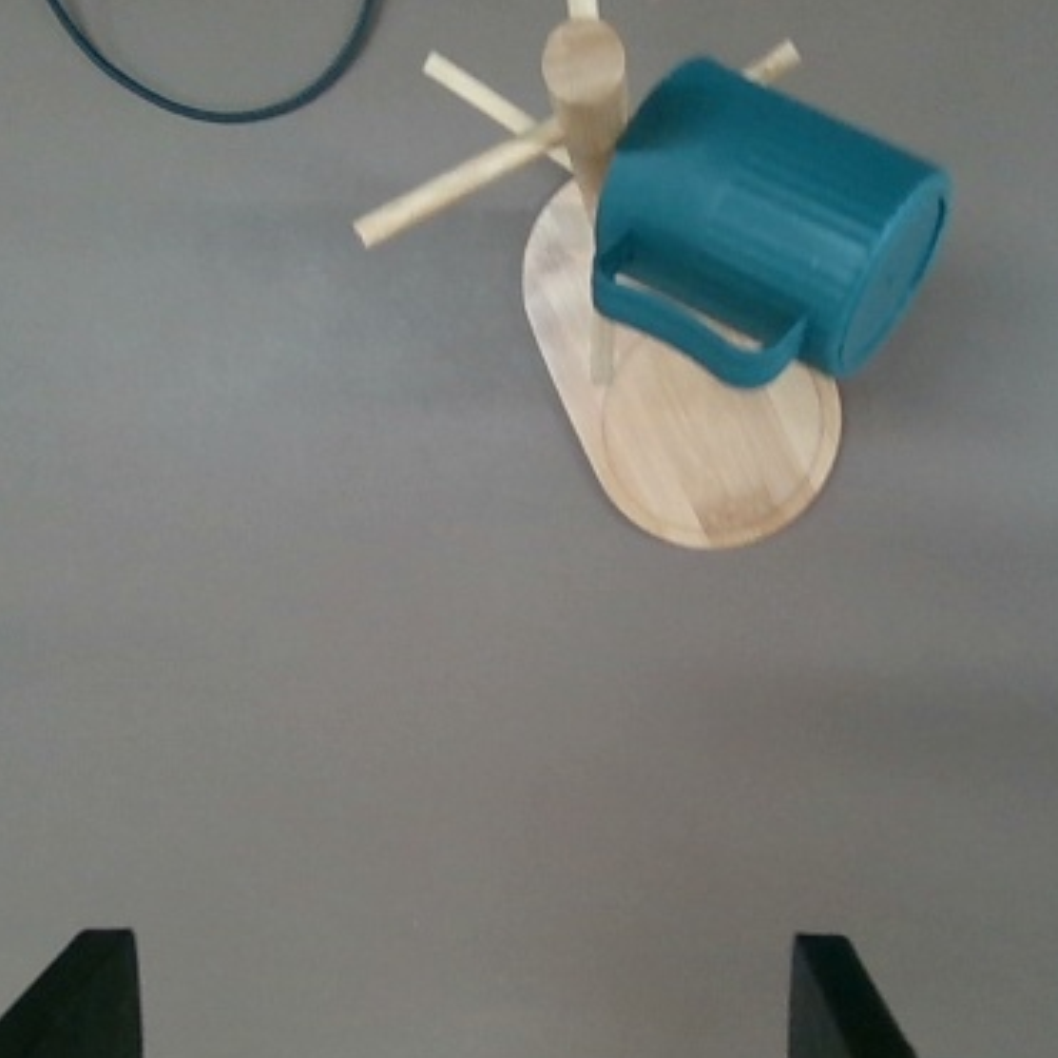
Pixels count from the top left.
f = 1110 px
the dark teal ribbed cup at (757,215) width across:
4.5in
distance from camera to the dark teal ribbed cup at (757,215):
13.9in
